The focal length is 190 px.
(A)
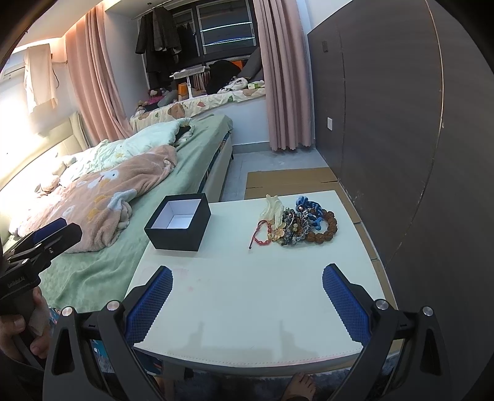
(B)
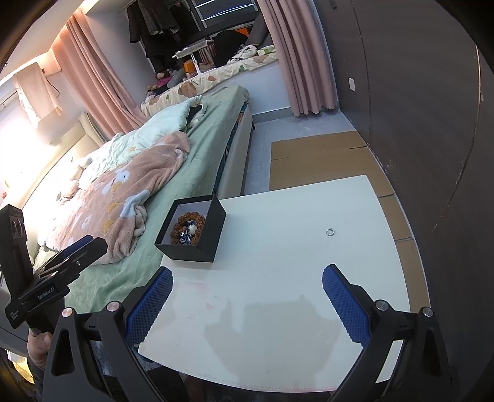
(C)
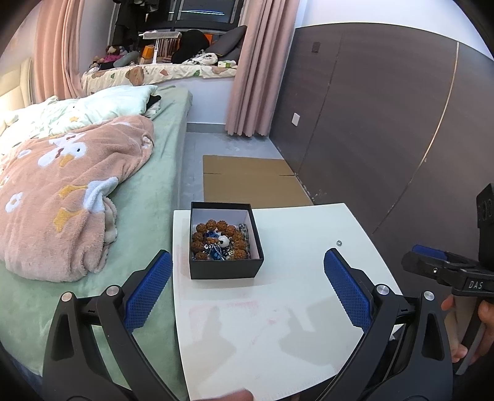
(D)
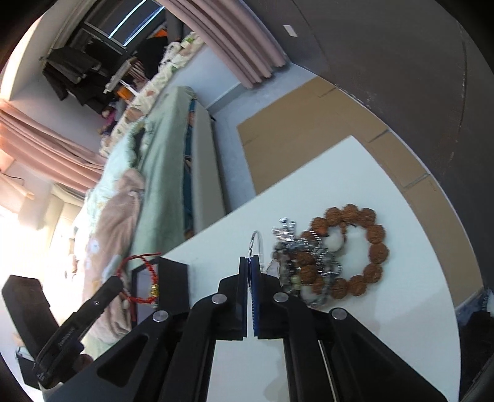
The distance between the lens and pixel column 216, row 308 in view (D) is 0.08 m.
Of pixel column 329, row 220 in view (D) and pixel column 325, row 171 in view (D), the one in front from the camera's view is pixel column 329, row 220 in view (D).
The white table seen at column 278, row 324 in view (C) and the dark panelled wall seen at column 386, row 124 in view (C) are 0.89 m apart.
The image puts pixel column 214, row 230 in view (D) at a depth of 0.29 m.
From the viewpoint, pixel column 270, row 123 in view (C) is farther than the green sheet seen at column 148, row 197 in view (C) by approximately 1.37 m.
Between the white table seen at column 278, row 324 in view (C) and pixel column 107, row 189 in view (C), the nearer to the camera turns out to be the white table seen at column 278, row 324 in view (C).
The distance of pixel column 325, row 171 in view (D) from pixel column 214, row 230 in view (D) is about 0.18 m.
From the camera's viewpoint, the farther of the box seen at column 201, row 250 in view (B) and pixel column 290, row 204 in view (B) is pixel column 290, row 204 in view (B).
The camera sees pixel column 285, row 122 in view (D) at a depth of 0.98 m.
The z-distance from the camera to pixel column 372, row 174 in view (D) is 0.17 m.
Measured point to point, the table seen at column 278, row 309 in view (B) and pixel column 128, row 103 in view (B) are 2.33 m apart.
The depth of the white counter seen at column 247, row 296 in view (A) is 0.28 m.
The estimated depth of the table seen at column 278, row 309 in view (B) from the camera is 0.25 m.
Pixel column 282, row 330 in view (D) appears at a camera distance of 0.07 m.
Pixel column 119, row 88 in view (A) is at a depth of 1.51 m.
